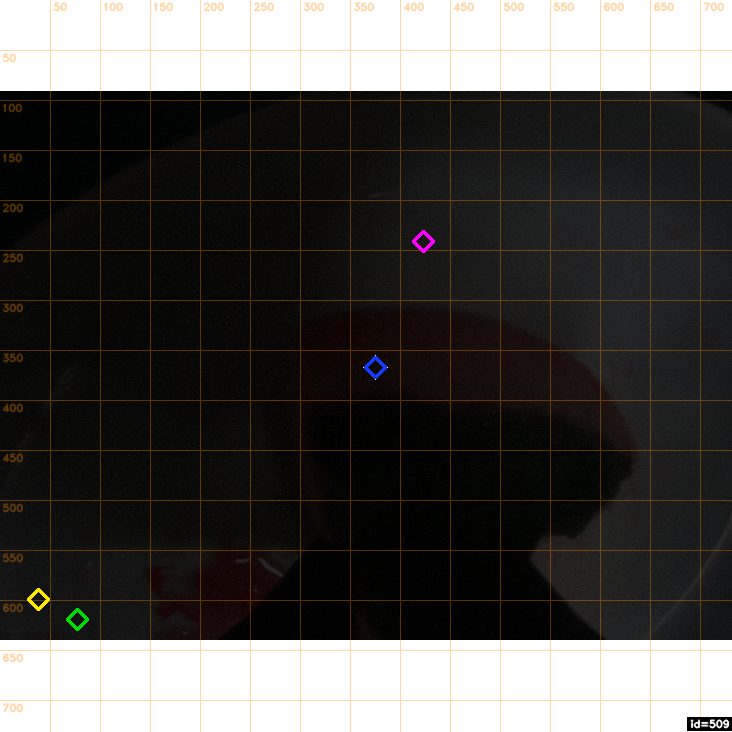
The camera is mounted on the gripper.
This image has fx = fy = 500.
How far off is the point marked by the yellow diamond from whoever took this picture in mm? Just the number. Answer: 90
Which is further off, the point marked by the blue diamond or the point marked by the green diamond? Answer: point marked by the green diamond
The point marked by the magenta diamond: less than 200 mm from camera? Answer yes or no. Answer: Yes
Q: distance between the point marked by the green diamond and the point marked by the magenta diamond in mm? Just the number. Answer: 92
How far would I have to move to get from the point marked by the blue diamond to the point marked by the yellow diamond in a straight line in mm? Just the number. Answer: 71
